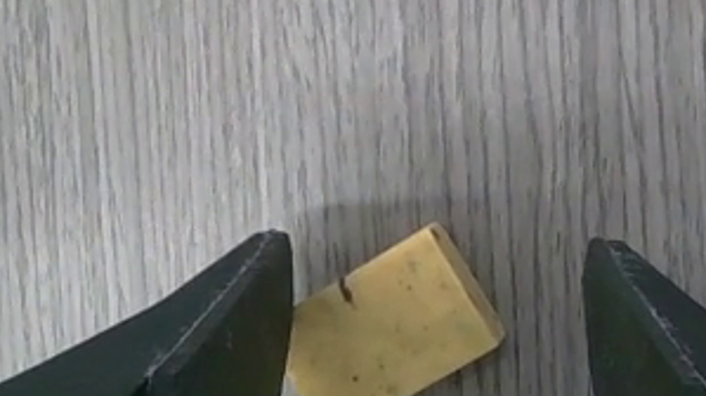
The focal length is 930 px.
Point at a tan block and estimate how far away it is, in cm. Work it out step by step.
Pixel: (409, 319)
Opposite edges: (296, 386), (474, 279)
Size in the image = √((474 − 296)² + (386 − 279)²) = 208 px
True size ≈ 3.3 cm
Distance from the camera = focal length × true size ÷ size in the image = 930 × 3.3 ÷ 208 = 14.8 cm
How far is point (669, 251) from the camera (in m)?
0.150
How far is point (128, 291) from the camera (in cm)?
16.5
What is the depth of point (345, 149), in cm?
15.8
